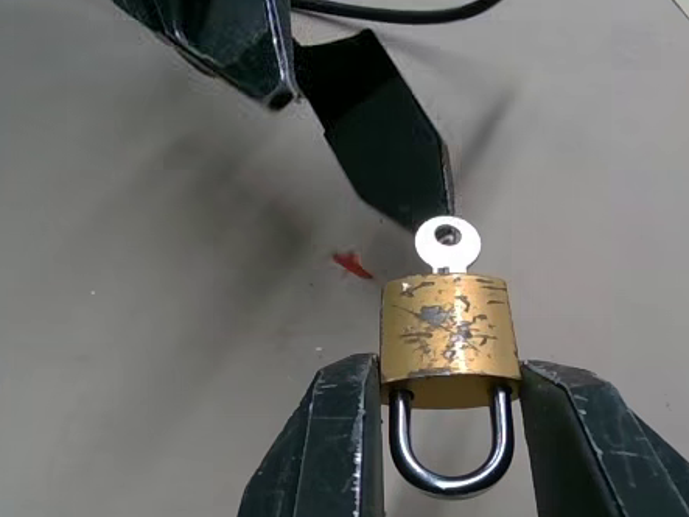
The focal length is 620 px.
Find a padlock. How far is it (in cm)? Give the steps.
Pixel: (448, 337)
Edges: (382, 367), (514, 348)
Size in pixels = √((514 − 382)² + (367 − 348)²) = 133 px
Physical size ≈ 2.3 cm
Depth = focal length × physical size / size in pixels = 620 × 2.3 / 133 = 10.7 cm
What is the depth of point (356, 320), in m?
0.18
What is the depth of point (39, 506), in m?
0.13
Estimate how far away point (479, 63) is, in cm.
26.8
